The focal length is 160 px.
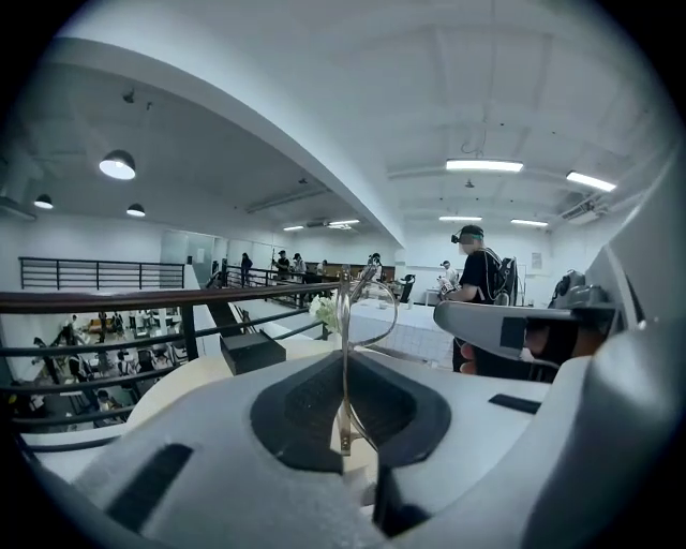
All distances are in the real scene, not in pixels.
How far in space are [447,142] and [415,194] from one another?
2062mm

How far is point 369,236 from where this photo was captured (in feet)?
20.294

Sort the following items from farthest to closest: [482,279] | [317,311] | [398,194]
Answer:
[398,194]
[482,279]
[317,311]

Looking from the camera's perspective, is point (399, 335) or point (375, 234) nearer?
point (399, 335)

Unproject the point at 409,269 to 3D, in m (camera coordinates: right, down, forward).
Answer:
(2.418, -0.117, 5.673)

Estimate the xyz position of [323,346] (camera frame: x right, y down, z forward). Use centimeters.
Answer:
(-10.8, 38.7, 79.8)

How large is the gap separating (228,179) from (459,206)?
6780mm

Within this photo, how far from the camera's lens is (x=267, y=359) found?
20.84 inches

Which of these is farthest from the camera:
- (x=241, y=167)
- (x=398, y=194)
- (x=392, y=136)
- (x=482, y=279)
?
(x=398, y=194)

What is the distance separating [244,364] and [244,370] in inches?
0.98

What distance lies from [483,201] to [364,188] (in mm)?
4219

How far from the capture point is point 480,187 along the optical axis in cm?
312.4

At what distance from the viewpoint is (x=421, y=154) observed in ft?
8.702

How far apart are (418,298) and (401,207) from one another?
10.660 feet

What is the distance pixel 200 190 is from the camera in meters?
3.669

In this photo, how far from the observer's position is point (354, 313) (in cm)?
142.6

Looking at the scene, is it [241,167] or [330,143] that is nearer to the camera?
[330,143]

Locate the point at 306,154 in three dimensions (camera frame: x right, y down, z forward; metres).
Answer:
(-0.327, -1.022, 1.202)

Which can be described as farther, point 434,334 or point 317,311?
point 434,334

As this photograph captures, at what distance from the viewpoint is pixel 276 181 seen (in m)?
3.762

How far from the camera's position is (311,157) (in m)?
1.231

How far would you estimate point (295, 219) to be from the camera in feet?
20.141

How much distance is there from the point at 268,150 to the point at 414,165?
120.91 inches
